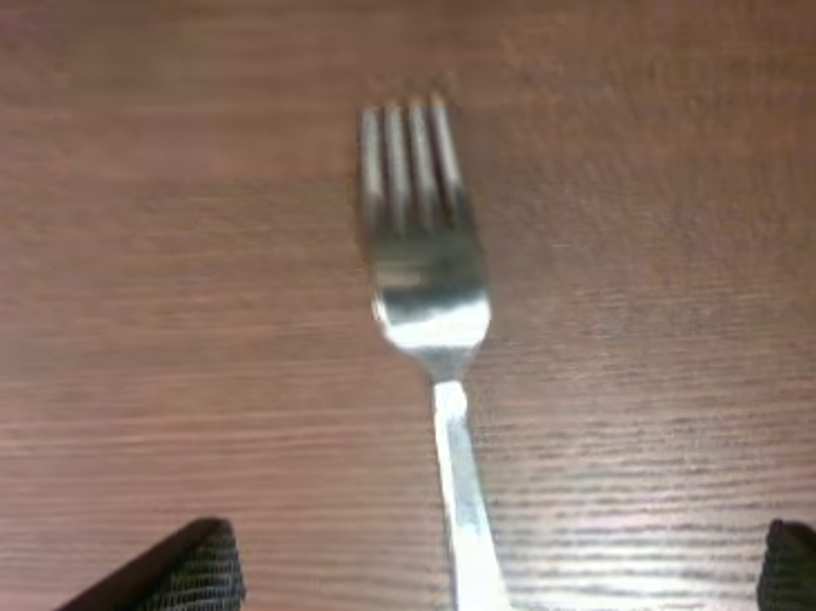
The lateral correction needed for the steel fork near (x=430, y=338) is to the left.
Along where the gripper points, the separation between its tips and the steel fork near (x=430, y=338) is 8 cm.
